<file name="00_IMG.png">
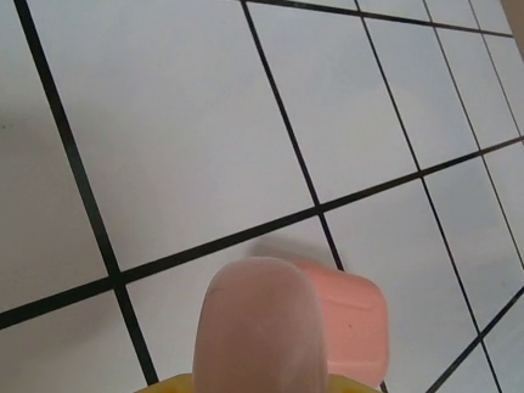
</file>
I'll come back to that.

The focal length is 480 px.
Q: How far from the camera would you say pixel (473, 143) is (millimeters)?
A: About 349 mm.
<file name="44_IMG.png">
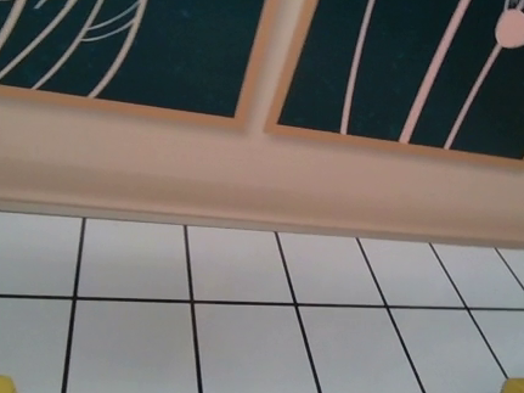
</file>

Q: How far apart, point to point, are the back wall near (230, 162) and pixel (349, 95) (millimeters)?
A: It's about 135 mm.
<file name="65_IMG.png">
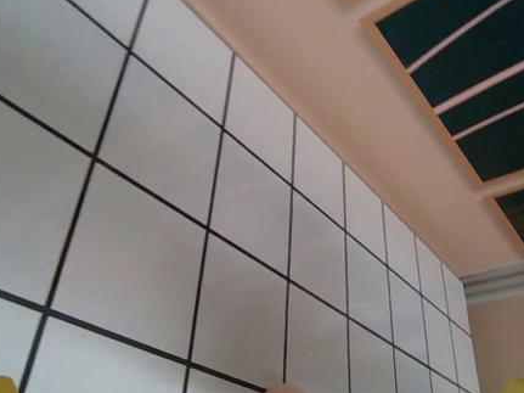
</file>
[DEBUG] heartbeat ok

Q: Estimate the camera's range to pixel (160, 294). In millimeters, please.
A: 299 mm, roughly.
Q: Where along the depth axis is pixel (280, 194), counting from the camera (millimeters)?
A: Depth: 453 mm.
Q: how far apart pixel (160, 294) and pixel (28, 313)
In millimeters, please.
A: Roughly 86 mm in a straight line.
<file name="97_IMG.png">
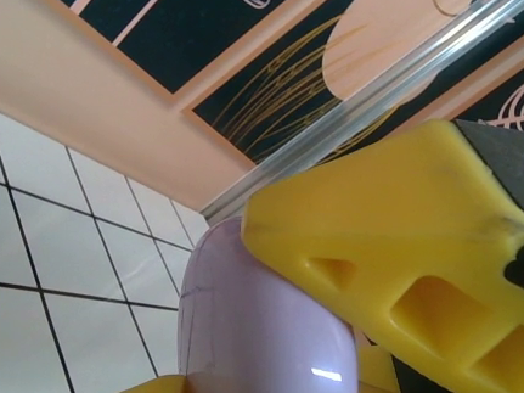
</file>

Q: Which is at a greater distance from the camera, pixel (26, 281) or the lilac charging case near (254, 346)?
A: pixel (26, 281)
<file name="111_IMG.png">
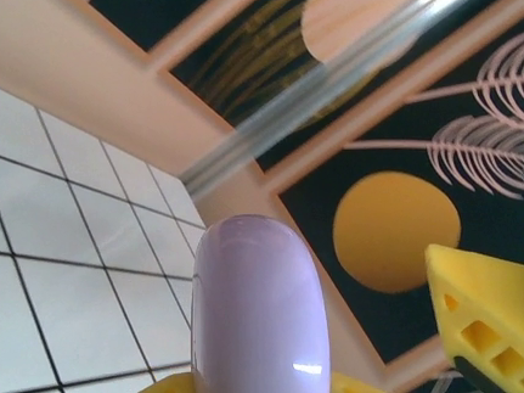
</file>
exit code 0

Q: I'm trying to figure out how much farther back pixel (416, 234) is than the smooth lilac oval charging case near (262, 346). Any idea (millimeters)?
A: Around 628 mm deeper.
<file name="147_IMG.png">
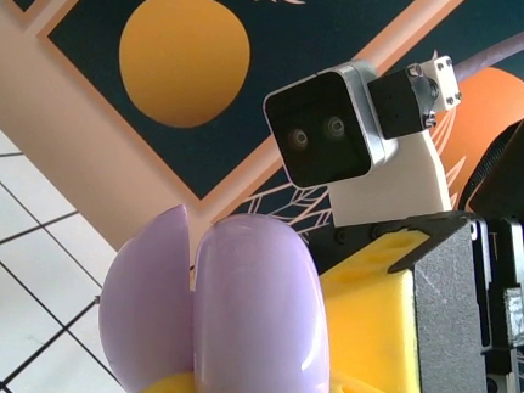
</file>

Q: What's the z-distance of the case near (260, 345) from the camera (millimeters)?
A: About 67 mm.
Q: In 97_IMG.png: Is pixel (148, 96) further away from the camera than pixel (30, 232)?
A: yes
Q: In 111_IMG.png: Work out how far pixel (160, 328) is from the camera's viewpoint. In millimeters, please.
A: The camera is 440 mm from pixel (160, 328).
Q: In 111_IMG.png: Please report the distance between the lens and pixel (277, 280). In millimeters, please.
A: Estimated at 72 mm.
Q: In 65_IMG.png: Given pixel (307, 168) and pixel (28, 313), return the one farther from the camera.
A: Pixel (307, 168) is farther.
